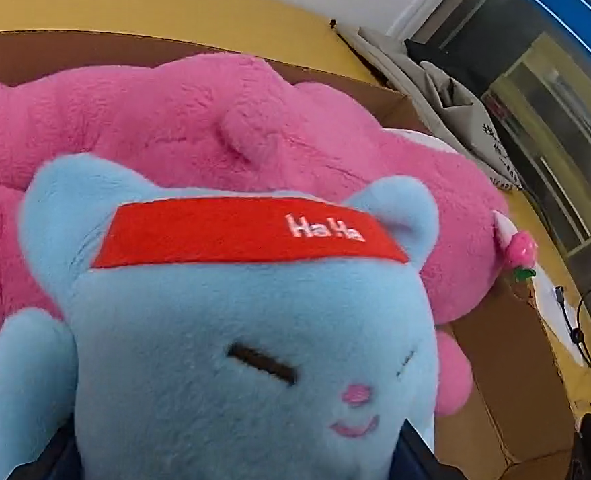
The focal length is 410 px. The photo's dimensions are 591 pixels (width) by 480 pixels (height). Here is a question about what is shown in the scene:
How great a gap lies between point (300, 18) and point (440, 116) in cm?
30.0

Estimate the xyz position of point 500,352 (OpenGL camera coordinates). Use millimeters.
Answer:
(179, -88, -317)

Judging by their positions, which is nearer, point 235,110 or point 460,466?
point 235,110

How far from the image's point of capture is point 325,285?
3.44 inches

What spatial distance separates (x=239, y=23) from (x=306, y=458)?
1.920 ft

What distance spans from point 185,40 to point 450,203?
14.11 inches

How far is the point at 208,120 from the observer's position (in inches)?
5.93

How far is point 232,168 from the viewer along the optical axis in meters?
0.154

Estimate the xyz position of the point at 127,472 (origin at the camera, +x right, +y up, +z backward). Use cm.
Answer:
(-3.7, -5.2, -7.7)

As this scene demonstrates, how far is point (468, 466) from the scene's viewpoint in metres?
0.272

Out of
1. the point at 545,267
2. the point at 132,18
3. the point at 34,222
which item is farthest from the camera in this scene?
the point at 545,267

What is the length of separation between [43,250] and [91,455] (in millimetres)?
56

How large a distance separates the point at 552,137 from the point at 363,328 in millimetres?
947

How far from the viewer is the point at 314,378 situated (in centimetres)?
8.4

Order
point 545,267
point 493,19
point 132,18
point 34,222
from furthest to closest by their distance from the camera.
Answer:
point 493,19 → point 545,267 → point 132,18 → point 34,222

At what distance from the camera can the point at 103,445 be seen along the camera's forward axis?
3.06 inches

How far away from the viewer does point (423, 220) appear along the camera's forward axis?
156 millimetres

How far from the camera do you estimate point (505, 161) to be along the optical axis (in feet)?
2.340

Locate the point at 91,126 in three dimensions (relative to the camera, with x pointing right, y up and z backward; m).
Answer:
(-0.086, 0.053, -0.161)

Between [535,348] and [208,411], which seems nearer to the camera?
[208,411]

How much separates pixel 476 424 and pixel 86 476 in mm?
320

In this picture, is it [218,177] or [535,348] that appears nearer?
[218,177]

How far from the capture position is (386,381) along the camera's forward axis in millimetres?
92
